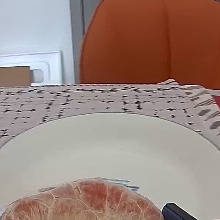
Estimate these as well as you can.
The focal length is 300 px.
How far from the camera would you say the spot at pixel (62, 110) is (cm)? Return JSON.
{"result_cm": 41.8}
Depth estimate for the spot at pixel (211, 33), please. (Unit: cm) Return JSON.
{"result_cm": 76.1}
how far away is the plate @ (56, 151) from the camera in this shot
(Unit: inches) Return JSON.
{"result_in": 11.7}
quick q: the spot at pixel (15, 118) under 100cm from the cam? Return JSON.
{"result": true}
